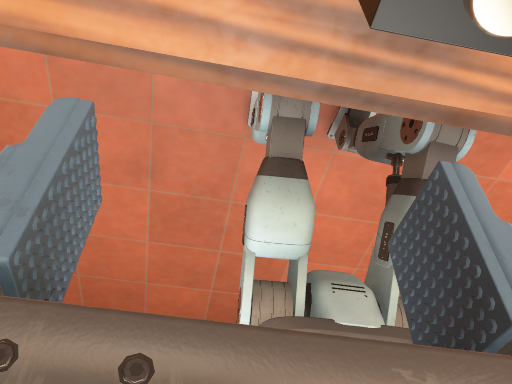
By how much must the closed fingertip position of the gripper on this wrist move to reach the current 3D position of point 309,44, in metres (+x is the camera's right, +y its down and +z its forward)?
(0.051, -0.142, 0.300)

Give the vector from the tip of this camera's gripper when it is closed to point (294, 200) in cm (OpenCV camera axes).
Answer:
(7.4, 2.0, 72.7)

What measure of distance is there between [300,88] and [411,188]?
0.56 metres

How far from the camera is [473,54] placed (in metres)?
0.44

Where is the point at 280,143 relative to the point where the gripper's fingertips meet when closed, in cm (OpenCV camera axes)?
(4.8, -9.6, 76.1)

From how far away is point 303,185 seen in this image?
873 mm

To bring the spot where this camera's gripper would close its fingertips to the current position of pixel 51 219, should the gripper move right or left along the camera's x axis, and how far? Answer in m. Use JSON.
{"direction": "left", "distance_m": 0.046}

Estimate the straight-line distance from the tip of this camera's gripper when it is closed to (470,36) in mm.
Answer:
281

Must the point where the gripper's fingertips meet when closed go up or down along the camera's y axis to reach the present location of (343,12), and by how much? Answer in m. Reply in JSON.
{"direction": "up", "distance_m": 0.165}

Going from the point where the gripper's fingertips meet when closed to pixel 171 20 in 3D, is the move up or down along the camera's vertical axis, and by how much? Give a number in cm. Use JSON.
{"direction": "up", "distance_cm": 16.0}

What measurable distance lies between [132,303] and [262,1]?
218.5 centimetres

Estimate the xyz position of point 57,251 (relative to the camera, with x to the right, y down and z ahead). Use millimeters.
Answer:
(-45, 14, 99)

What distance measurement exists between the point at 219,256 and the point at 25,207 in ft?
6.52

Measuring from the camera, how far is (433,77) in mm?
454

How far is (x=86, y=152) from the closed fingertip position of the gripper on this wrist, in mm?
49

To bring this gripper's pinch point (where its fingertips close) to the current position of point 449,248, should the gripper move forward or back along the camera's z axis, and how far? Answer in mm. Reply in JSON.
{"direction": "back", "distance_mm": 19}

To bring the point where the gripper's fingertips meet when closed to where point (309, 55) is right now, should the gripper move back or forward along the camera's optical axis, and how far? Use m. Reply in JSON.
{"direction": "forward", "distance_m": 0.308}

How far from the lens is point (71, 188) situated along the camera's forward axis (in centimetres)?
10.3

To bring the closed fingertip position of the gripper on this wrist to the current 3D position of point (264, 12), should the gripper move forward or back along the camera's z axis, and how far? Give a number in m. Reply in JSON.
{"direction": "forward", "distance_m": 0.278}

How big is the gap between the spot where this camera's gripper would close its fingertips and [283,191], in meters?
0.73
